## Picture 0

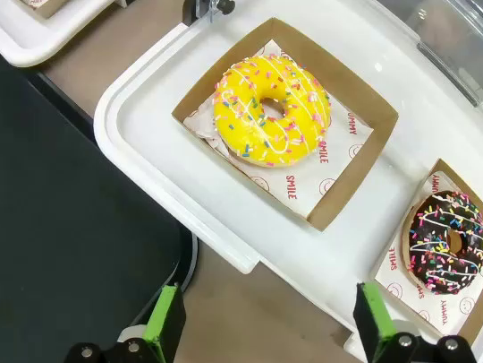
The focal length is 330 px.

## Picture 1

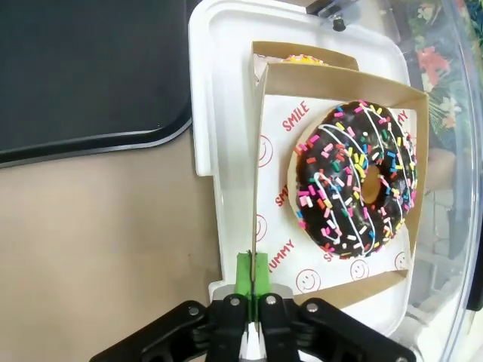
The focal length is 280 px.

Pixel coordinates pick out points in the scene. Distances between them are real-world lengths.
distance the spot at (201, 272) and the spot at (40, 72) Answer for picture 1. Around 25.2 centimetres, point to point.
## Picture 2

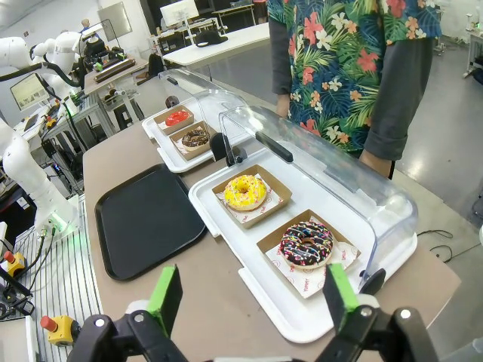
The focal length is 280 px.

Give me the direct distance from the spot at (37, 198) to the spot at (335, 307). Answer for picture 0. My estimate is 27.0 centimetres.
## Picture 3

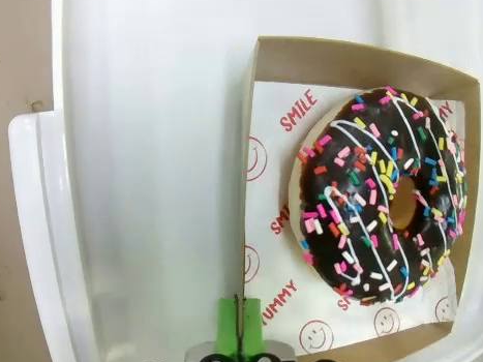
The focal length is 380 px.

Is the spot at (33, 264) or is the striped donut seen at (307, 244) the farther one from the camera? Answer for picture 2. The spot at (33, 264) is deeper.
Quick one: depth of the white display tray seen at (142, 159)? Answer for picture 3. Somewhere near 13.6 centimetres.
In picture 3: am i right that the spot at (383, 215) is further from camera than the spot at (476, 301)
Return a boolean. False
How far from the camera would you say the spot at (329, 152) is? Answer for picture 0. It's about 24.9 centimetres away.
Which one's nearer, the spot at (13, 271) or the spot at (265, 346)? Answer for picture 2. the spot at (265, 346)
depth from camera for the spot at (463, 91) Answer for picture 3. Looks like 17.1 centimetres.
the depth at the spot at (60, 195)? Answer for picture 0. 25.7 centimetres or so.
